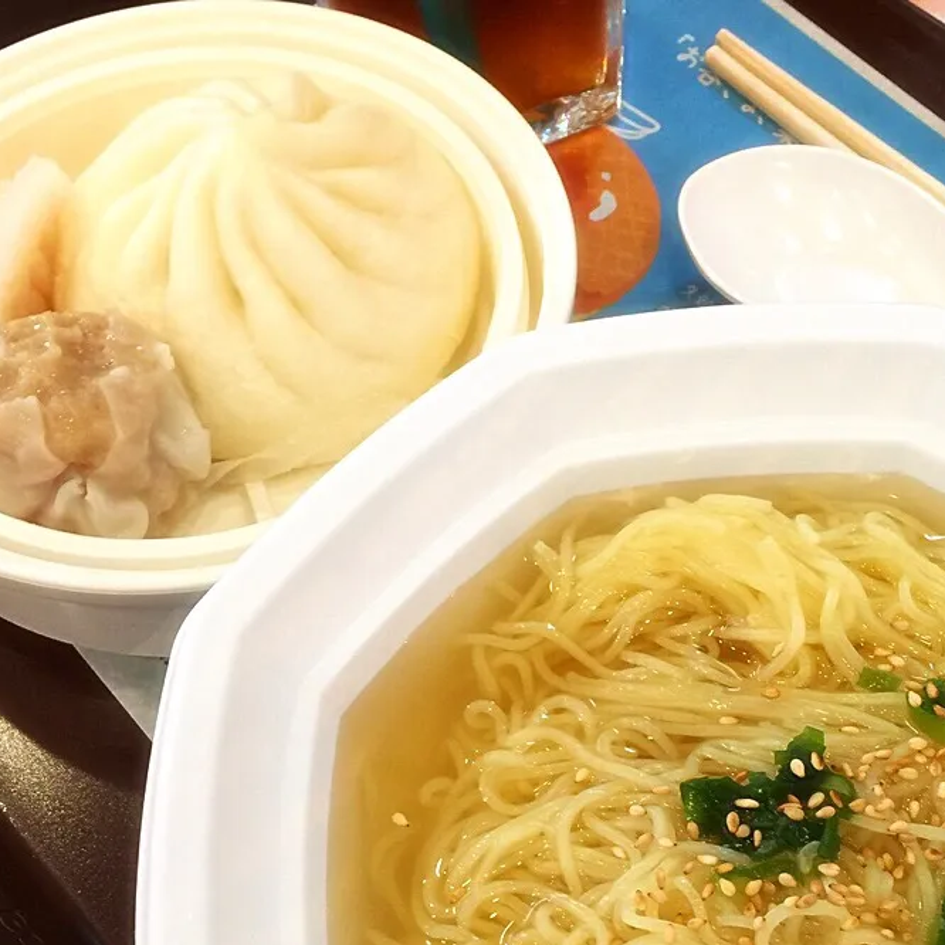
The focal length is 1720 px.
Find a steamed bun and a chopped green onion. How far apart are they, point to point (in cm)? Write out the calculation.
Steamed bun: at (280, 263), depth ≈ 35.0 cm
Chopped green onion: at (775, 808), depth ≈ 28.2 cm
Offset across the image ≈ 14.0 cm
Depth offset = 35.0 − 28.2 = 6.8 cm
Total distance = √(offset across the image² + depth offset²) = √(14.0² + 6.8²) = 15.6 cm
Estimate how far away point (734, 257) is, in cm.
38.1
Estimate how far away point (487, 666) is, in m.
0.30
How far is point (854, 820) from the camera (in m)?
0.28
